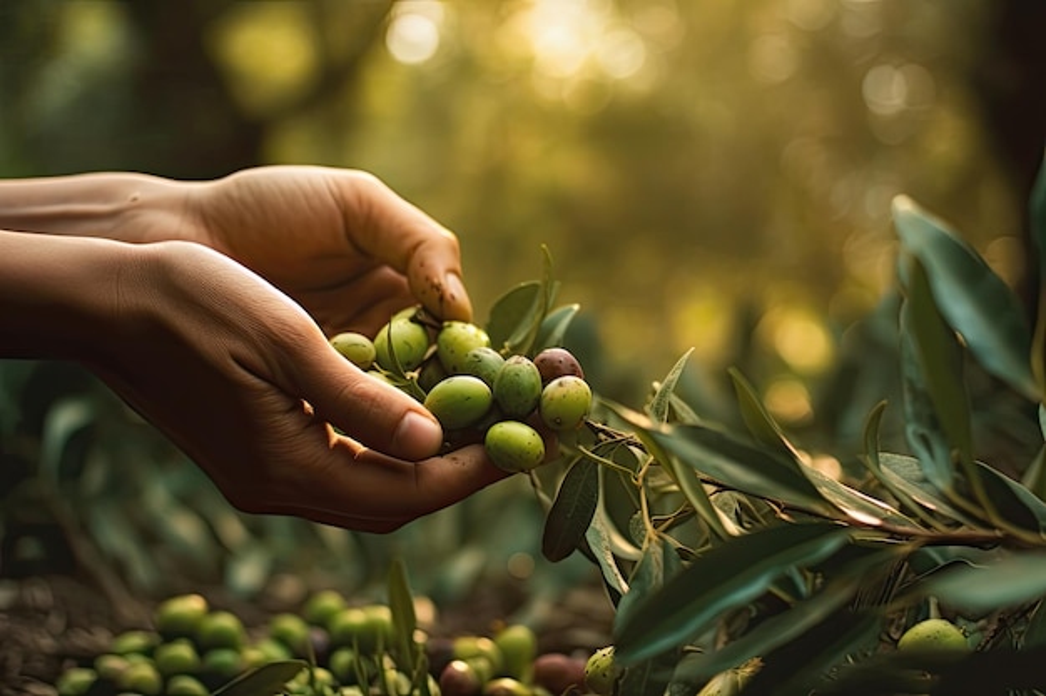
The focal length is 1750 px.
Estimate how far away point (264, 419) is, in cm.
65.7
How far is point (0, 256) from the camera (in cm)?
68.4
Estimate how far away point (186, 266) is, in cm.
65.4
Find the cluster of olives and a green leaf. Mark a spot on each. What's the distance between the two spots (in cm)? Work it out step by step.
Cluster of olives: at (475, 383), depth ~ 64.2 cm
Green leaf: at (721, 586), depth ~ 51.1 cm
Difference across the image ~ 9.4 cm
Depth difference = 64.2 - 51.1 = 13.1 cm
Straight-line distance = sqrt(difference across the image**2 + depth difference**2) = sqrt(9.4**2 + 13.1**2) = 16.1 cm
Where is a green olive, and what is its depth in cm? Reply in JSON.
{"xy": [933, 636], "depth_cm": 58.1}
